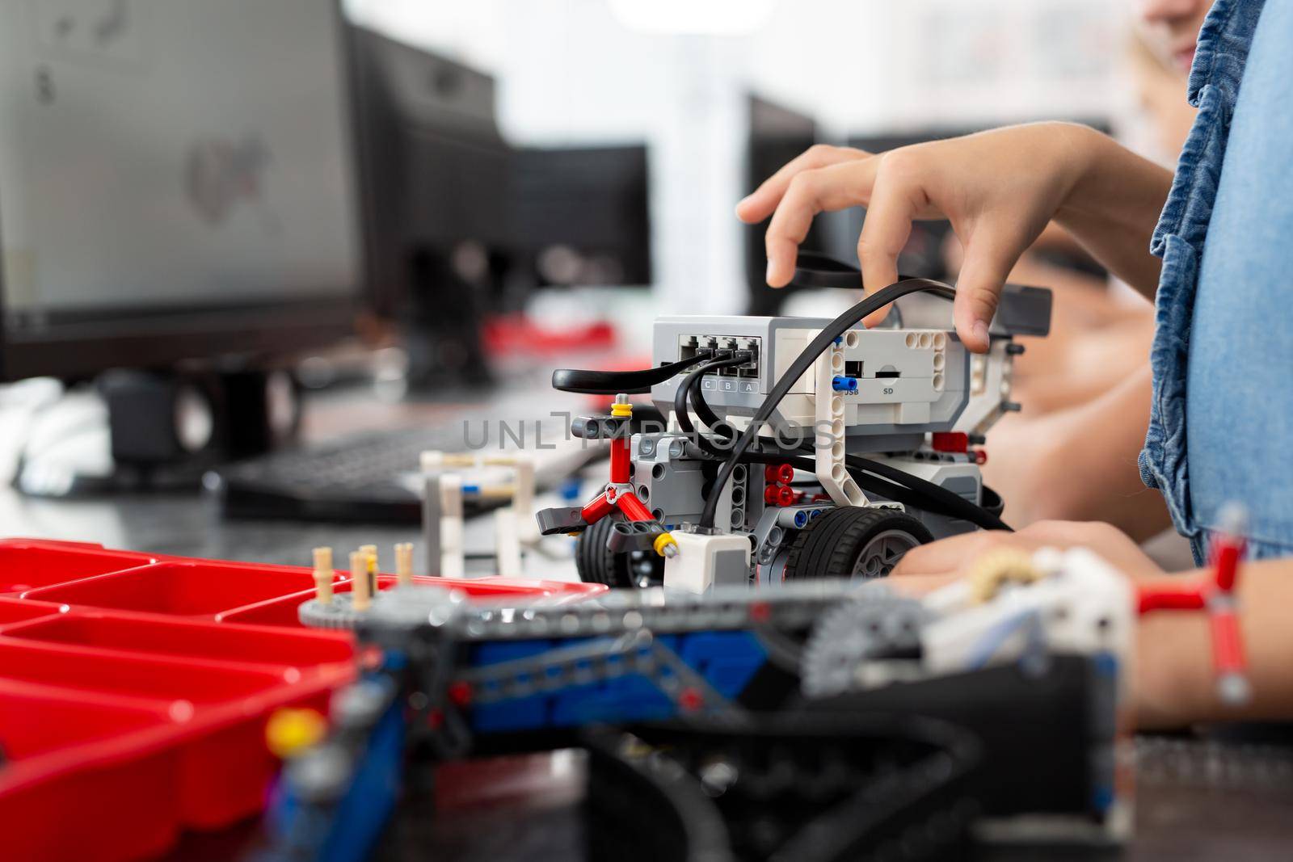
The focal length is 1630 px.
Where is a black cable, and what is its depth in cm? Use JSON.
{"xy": [860, 472], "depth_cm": 71.0}
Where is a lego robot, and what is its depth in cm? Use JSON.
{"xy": [794, 445], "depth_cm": 69.7}
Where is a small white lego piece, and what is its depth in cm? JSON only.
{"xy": [833, 429], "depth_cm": 68.8}
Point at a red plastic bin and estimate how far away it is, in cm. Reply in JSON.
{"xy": [178, 588], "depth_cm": 71.9}
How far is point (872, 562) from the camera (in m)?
0.658
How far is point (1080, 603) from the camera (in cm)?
50.6
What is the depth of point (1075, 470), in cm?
89.3
